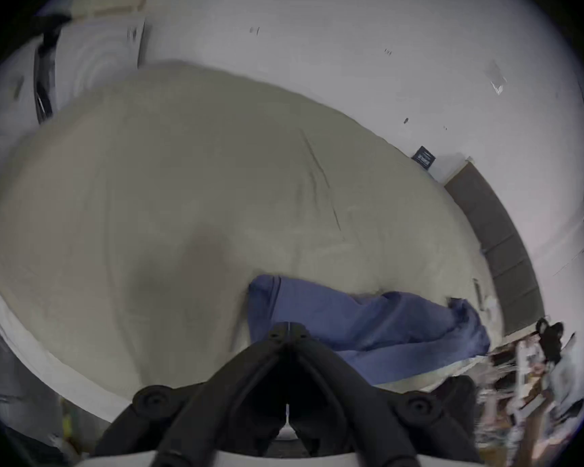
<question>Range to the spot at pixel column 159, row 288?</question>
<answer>156 millimeters</answer>
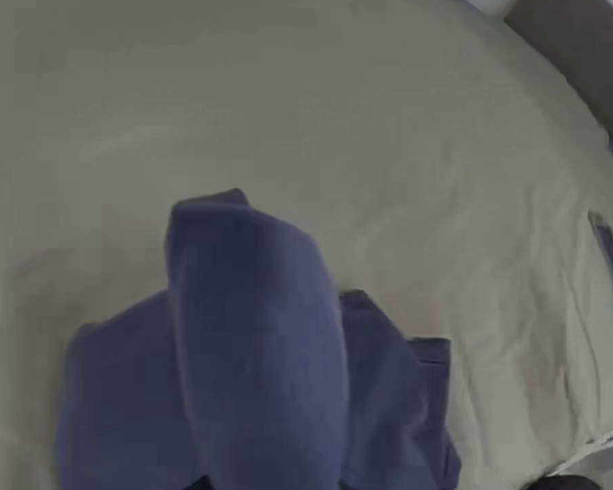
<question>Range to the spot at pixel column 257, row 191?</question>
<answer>301 millimeters</answer>
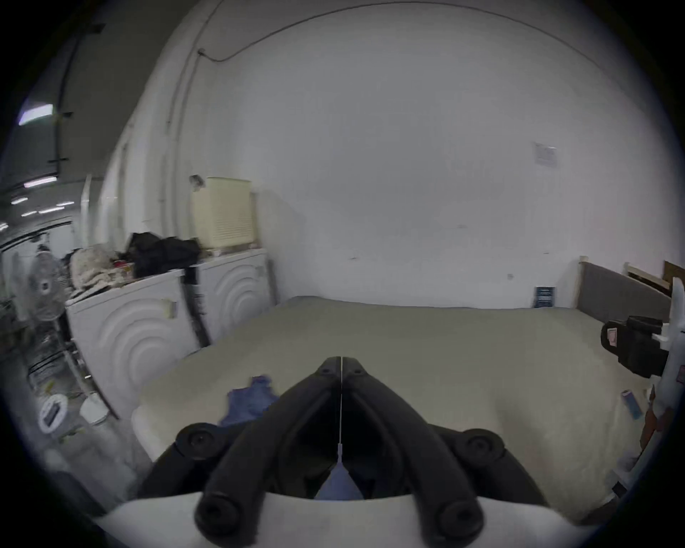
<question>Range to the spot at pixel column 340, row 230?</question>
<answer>1267 millimeters</answer>
